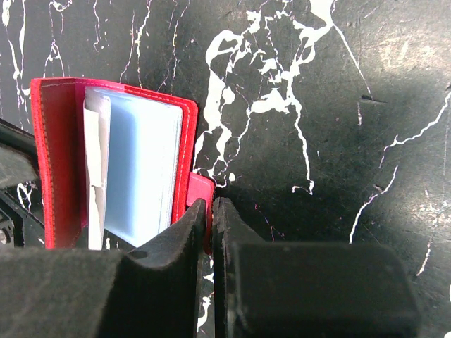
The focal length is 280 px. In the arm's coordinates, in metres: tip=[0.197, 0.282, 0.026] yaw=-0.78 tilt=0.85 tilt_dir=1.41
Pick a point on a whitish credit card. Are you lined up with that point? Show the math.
Whitish credit card: at (93, 162)
Spot straight below the gripper: (218, 199)
Offset right in the picture ≈ -0.076 m
Offset up in the picture ≈ 0.017 m
Picture right, in the arm's axes = (cos(yaw), sin(yaw)) = (cos(-0.78), sin(-0.78)) = (0.711, -0.703)
Picture up, in the arm's axes = (-sin(yaw), cos(yaw)) = (0.703, 0.711)
Move = offset right · picture right + offset up · picture up = -0.076 · (0.711, -0.703) + 0.017 · (0.703, 0.711) = (-0.042, 0.066) m
Goal = tip + move = (0.197, 0.282) + (-0.042, 0.066) = (0.155, 0.348) m
Distance to move = √((-0.042)² + 0.066²) = 0.078 m
Lined up (within 0.02 m)? 0.078 ≥ 0.02, so no
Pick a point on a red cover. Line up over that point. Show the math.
Red cover: at (55, 155)
Spot straight below the gripper: (218, 199)
Offset right in the picture ≈ -0.057 m
Offset up in the picture ≈ 0.028 m
Picture right, in the arm's axes = (cos(yaw), sin(yaw)) = (cos(-0.78), sin(-0.78)) = (0.711, -0.703)
Picture up, in the arm's axes = (-sin(yaw), cos(yaw)) = (0.703, 0.711)
Move = offset right · picture right + offset up · picture up = -0.057 · (0.711, -0.703) + 0.028 · (0.703, 0.711) = (-0.021, 0.060) m
Goal = tip + move = (0.197, 0.282) + (-0.021, 0.060) = (0.176, 0.342) m
Distance to move = √((-0.021)² + 0.060²) = 0.064 m
Lined up before moving (within 0.02 m)? 0.064 ≥ 0.02, so no
